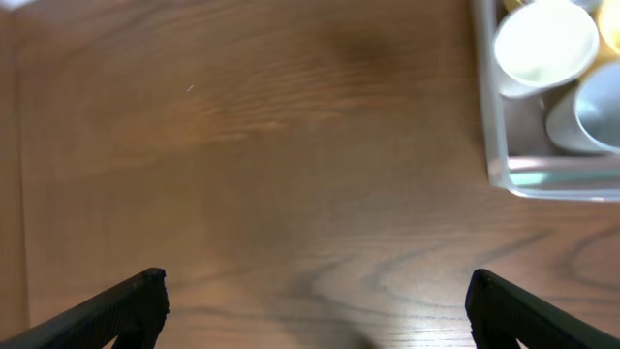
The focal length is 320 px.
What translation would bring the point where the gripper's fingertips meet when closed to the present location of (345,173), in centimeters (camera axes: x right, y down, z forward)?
(4.4, -3.7, 31.5)

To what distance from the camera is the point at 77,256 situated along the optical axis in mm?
504

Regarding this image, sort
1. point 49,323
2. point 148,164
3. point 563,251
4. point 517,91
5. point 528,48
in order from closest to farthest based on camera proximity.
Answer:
point 49,323
point 528,48
point 517,91
point 563,251
point 148,164

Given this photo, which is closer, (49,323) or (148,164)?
(49,323)

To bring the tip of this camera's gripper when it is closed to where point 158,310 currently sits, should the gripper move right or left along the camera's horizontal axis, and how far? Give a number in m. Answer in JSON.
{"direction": "left", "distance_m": 0.045}

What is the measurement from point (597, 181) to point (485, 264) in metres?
0.149

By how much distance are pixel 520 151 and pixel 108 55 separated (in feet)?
2.060

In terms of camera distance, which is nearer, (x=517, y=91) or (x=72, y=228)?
(x=517, y=91)

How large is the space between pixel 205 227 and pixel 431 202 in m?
0.310

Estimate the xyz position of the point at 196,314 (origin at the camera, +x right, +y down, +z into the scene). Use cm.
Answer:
(-16.5, 19.8, 44.5)

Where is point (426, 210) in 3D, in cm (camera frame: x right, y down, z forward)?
(14.0, 4.3, 38.3)

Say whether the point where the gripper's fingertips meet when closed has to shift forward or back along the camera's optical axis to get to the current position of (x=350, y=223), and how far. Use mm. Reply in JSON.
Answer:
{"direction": "forward", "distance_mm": 309}

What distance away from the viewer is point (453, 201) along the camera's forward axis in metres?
0.376

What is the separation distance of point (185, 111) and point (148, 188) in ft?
0.429

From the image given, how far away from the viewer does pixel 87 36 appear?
0.537 metres

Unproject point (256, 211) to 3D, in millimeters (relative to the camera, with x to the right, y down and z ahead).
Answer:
(-77, 50, 436)

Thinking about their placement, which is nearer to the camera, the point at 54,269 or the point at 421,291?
the point at 421,291

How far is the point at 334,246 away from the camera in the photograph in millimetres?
406

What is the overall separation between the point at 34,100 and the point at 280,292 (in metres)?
0.554

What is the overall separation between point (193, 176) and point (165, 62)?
0.190 meters

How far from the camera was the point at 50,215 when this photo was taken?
20.64 inches

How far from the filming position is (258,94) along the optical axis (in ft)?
1.471

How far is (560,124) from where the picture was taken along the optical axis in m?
0.323

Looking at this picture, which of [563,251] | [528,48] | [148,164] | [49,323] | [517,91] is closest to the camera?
[49,323]

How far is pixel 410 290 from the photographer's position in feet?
1.246

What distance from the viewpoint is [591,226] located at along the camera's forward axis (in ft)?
1.116

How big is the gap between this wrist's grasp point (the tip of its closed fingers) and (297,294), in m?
0.341
